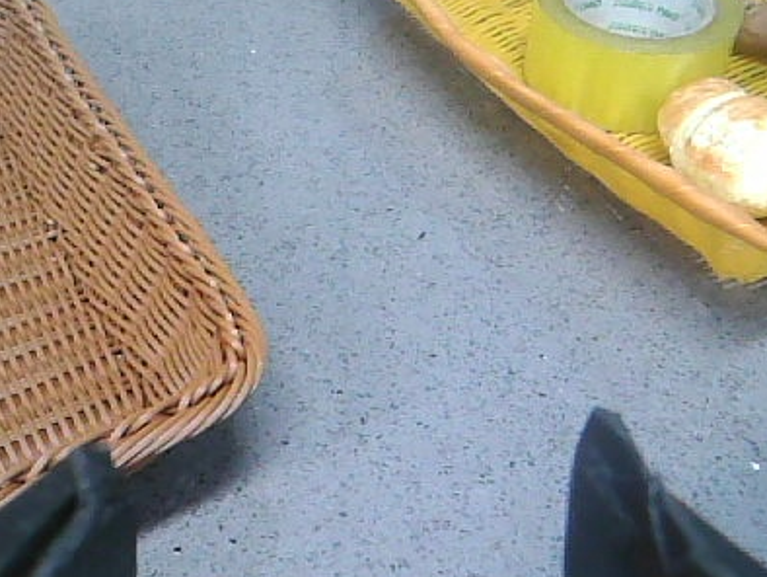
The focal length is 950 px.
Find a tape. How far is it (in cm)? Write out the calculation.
Location: (614, 65)
Edge pixels: (534, 10), (723, 70)
Size in the image = √((723 - 534)² + (70 - 10)²) = 198 px
Actual size ≈ 10.3 cm
Distance from the camera = focal length · actual size / size in the image = 950 · 10.3 / 198 = 49.4 cm
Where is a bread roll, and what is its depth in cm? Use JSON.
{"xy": [730, 139], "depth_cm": 43.2}
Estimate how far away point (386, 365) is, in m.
0.41
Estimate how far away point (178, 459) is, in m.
0.37
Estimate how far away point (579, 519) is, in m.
0.11
